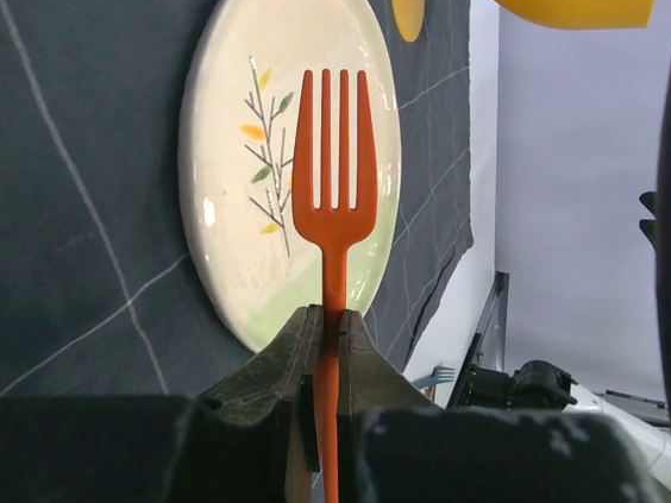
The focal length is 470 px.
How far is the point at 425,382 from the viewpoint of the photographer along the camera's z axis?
1.712 ft

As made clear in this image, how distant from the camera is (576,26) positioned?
1.040ft

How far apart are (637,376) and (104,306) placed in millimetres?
1045

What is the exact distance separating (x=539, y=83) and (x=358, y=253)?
604 mm

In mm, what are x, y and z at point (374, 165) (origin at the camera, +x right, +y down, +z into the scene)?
(10, -23, 126)

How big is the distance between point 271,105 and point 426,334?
1.190 ft

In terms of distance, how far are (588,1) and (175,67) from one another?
266 millimetres

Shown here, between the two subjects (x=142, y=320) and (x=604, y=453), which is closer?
(x=604, y=453)

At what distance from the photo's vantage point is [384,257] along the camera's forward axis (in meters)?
0.340

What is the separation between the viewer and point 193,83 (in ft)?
0.550

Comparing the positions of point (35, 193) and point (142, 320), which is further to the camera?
point (142, 320)

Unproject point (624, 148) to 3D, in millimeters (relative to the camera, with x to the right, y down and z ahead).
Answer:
(465, -167, 737)

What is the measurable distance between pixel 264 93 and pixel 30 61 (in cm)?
9.7

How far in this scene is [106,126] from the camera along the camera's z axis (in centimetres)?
14.7

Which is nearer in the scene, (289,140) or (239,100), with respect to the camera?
(239,100)

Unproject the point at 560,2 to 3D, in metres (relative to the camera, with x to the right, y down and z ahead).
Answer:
(0.146, -0.161, 0.299)

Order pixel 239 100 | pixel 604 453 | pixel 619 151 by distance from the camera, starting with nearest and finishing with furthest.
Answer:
pixel 604 453 < pixel 239 100 < pixel 619 151

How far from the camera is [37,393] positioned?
0.441 ft

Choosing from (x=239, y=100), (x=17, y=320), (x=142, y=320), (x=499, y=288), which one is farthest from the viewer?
(x=499, y=288)

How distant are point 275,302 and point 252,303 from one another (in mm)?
19

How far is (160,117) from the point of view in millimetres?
164

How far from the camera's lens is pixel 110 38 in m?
0.145

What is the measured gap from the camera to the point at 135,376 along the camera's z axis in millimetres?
165
